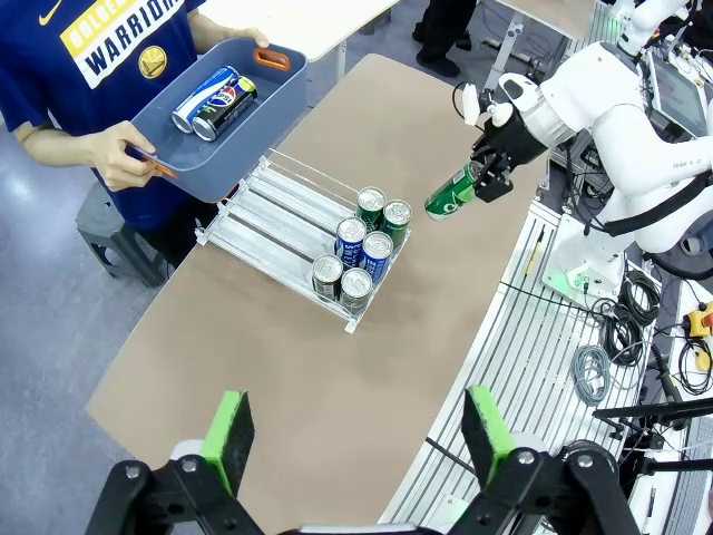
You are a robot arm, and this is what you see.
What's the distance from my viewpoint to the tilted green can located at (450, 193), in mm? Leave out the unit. 665
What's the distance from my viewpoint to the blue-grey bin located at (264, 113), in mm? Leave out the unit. 567
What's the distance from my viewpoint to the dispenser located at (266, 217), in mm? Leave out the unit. 829
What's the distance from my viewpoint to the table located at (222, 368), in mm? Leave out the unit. 711
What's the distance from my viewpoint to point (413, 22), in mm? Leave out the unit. 2521
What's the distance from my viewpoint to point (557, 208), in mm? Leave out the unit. 1974
